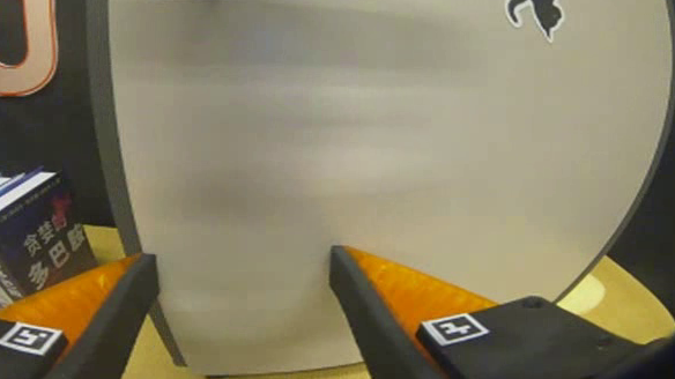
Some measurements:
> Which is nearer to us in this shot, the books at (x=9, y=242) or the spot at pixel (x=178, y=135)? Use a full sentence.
From the camera's viewpoint, the closer of the books at (x=9, y=242) and the spot at pixel (x=178, y=135) is the spot at pixel (x=178, y=135).
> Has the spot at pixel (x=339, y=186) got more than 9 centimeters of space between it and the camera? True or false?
true
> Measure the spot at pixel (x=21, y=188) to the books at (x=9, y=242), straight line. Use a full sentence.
The real-world distance between the spot at pixel (x=21, y=188) and the books at (x=9, y=242) is approximately 7.8 centimeters.
